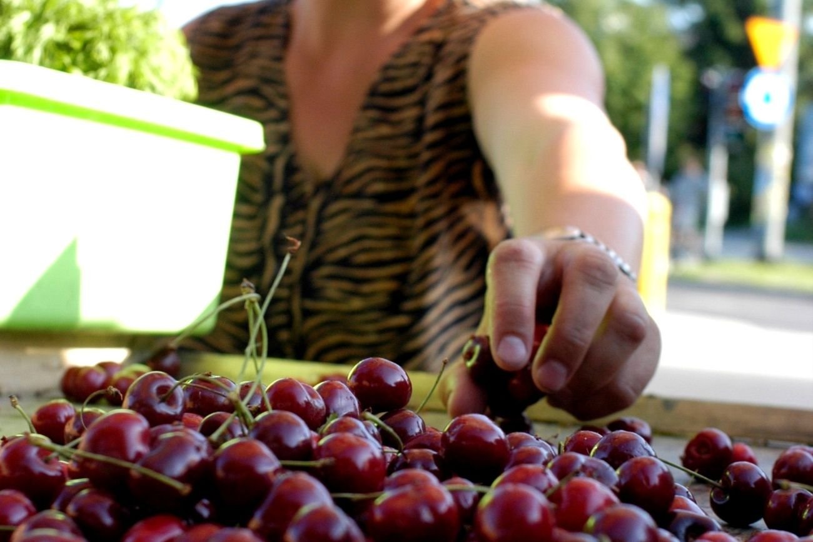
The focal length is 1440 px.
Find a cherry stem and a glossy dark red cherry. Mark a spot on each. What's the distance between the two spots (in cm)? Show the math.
Cherry stem: pixel (111, 461), depth ≈ 39.7 cm
Glossy dark red cherry: pixel (113, 444), depth ≈ 40.1 cm
Gap across the image ≈ 0.4 cm
Depth gap = 40.1 - 39.7 = 0.4 cm
Straight-line distance = sqrt(gap across the image^2 + depth gap^2) = sqrt(0.4^2 + 0.4^2) = 0.6 cm
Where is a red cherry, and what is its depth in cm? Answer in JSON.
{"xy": [174, 466], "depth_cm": 39.4}
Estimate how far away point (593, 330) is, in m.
0.579
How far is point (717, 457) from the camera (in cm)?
57.0
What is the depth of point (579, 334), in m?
0.574
